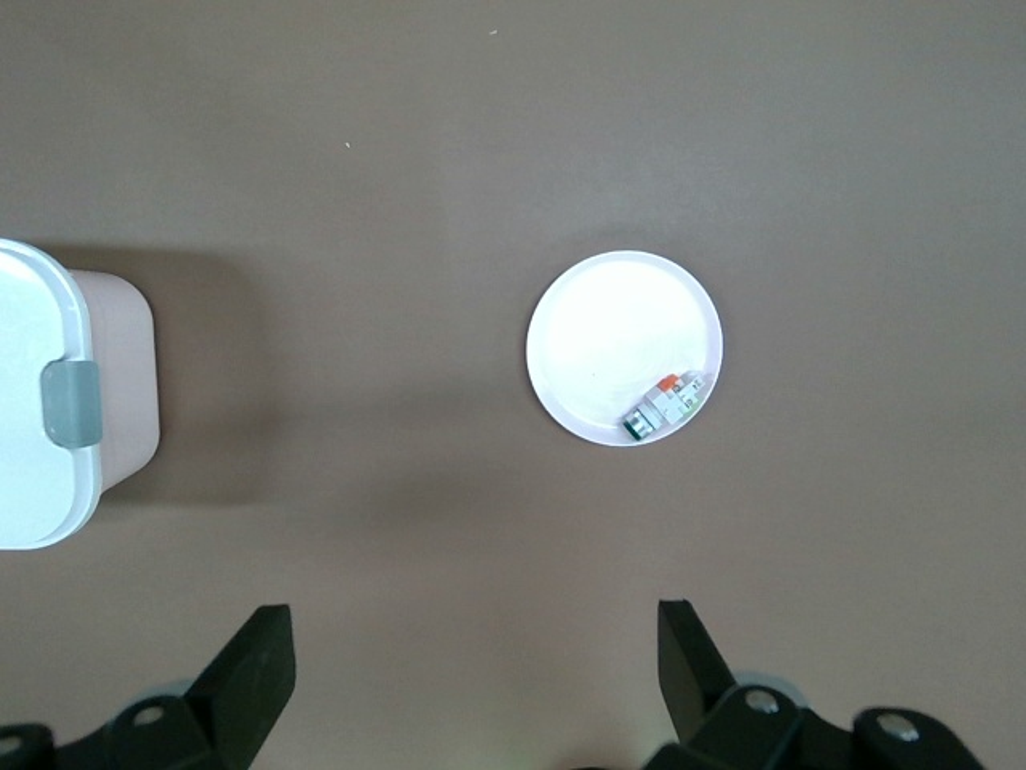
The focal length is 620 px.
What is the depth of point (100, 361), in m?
0.480
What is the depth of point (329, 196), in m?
0.583
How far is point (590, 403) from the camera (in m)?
0.606
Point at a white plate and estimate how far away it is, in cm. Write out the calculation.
Position in the image: (626, 320)
Opposite edges: (526, 348), (722, 348)
Size in the image = 722 − 526 = 196 px
Real size ≈ 18.6 cm
Depth = focal length × real size ÷ size in the image = 620 × 18.6 ÷ 196 = 58.8 cm
